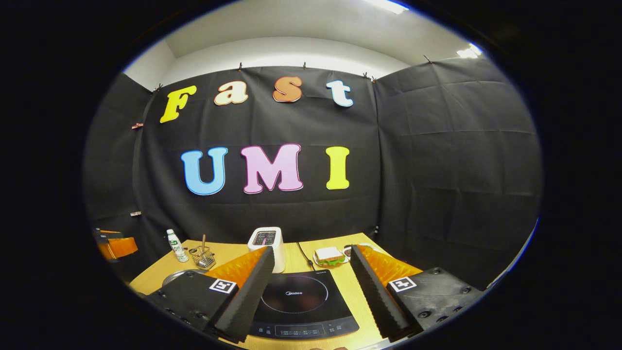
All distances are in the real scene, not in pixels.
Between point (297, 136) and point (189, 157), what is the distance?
74.3 cm

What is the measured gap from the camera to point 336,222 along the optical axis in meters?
1.049

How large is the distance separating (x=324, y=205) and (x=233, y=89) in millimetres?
1151

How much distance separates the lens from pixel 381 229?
108.3 cm

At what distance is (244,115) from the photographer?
88.1 centimetres

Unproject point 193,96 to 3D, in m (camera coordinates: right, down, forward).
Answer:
(-0.872, -0.687, 0.735)

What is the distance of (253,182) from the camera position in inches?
35.74

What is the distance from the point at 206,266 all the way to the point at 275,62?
1.619 meters

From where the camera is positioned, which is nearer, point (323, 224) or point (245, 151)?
point (245, 151)

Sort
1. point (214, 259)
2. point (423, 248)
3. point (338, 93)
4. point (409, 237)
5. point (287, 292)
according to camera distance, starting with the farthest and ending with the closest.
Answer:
1. point (338, 93)
2. point (409, 237)
3. point (423, 248)
4. point (214, 259)
5. point (287, 292)

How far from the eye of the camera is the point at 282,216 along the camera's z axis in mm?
956

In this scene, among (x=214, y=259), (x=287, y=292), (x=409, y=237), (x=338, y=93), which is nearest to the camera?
(x=287, y=292)

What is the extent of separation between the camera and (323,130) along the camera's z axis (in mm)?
1019

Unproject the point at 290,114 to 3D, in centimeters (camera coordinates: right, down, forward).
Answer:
(-14.1, -49.2, 96.4)

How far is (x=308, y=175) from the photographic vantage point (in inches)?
39.18

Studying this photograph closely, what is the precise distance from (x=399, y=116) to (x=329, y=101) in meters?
0.534

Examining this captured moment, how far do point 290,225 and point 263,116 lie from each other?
82.6 centimetres

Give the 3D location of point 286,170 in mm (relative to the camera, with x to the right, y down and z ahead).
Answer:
(-157, -61, 959)

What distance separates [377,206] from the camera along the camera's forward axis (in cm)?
113.0

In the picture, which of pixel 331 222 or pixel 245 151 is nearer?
pixel 245 151

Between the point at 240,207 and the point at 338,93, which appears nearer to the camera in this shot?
the point at 240,207

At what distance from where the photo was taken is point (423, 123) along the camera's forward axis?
2.419 feet

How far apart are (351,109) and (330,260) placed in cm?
114.1
